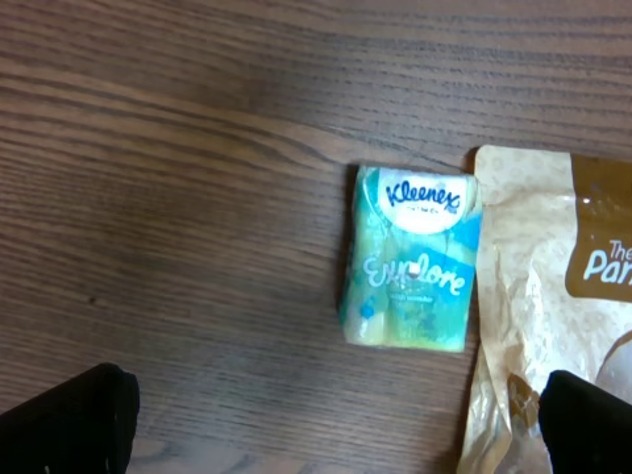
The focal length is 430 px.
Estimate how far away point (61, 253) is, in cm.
19.0
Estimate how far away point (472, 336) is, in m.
0.21
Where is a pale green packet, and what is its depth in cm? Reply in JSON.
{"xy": [416, 208], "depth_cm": 17.0}
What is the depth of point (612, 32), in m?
0.19
